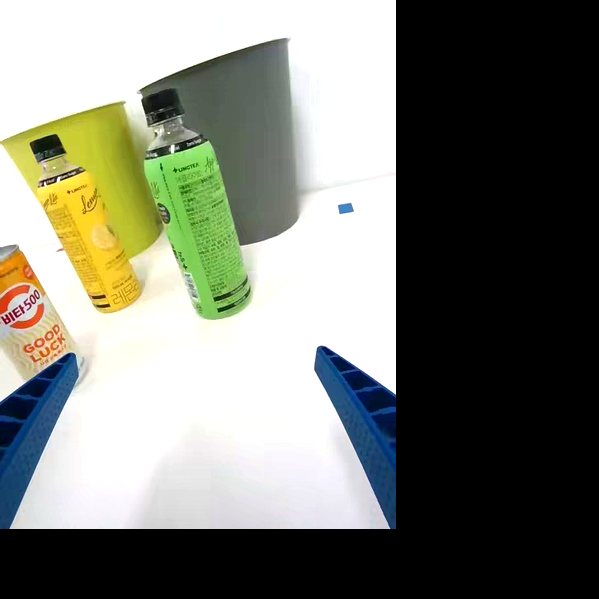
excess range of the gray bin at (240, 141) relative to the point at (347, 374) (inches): 10.3
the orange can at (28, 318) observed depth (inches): 10.1
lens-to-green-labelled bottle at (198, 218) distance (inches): 10.8
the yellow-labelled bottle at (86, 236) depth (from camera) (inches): 13.9
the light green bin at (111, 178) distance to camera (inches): 19.0
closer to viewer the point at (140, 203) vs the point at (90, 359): point at (90, 359)
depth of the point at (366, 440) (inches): 3.9
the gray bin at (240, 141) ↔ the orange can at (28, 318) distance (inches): 11.6
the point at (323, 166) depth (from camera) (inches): 21.9
